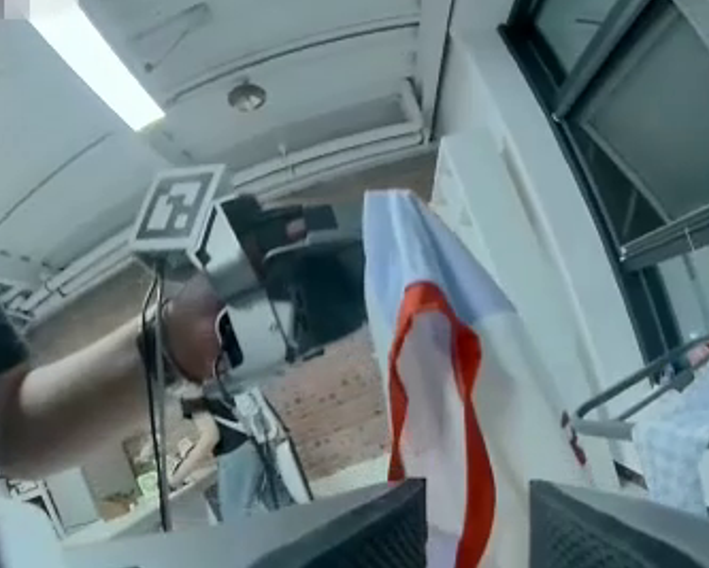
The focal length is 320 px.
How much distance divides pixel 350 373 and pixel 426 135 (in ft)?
6.156

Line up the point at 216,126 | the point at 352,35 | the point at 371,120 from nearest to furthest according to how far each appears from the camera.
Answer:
the point at 352,35
the point at 216,126
the point at 371,120

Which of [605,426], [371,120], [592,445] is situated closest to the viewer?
[605,426]

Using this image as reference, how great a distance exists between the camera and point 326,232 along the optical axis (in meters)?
0.218

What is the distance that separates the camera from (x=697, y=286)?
85.4 centimetres

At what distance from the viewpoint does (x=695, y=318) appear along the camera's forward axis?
2.910ft

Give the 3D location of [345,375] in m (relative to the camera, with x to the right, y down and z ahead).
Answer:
(-0.081, 0.662, 2.353)

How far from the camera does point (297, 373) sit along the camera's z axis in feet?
7.929

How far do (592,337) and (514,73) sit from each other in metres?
1.439

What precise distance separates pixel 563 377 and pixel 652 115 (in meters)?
1.194

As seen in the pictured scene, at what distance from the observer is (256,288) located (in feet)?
0.708

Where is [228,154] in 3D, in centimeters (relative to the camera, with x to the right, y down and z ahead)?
(-100.4, -99.5, 255.7)

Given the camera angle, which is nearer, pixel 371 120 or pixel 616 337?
pixel 616 337

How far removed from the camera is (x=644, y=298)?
3.472ft

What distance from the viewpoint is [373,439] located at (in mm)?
2228

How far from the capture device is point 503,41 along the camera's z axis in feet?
4.877

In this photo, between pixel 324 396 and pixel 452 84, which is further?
pixel 324 396

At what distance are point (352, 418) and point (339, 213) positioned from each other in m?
2.302

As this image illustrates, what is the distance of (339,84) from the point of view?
218.5cm

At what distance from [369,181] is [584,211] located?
1755 millimetres

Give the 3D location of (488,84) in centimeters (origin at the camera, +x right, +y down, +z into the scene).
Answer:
(60.5, -105.1, 143.3)

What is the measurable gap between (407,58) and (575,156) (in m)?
1.432

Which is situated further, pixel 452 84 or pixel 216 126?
pixel 216 126
